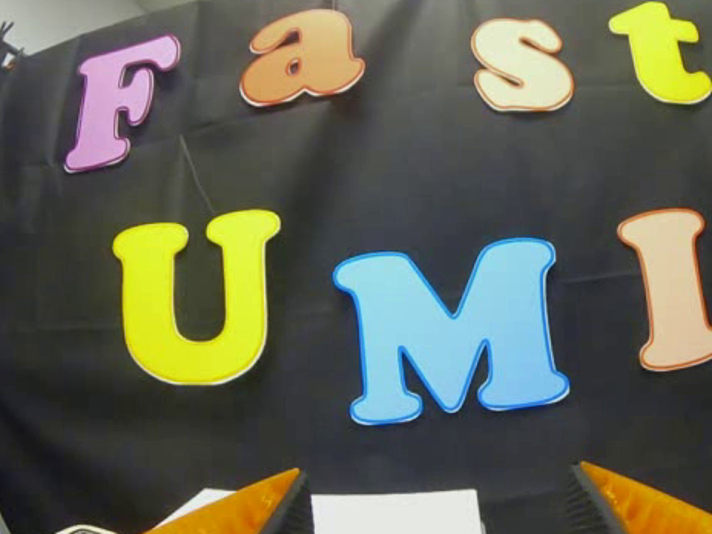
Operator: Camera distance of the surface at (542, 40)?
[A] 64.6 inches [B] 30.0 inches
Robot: [B]
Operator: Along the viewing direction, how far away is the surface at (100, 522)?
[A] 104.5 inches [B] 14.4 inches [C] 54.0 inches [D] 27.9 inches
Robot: [D]
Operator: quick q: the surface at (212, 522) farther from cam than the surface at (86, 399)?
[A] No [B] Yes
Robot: [A]
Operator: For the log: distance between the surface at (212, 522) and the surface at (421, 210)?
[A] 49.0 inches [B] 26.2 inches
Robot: [B]
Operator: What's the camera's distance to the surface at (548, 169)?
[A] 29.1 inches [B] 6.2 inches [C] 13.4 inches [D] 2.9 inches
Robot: [A]
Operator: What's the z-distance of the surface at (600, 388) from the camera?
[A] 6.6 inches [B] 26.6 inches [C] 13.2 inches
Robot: [B]
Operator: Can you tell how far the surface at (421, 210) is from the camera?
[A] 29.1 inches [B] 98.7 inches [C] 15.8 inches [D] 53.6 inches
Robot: [A]
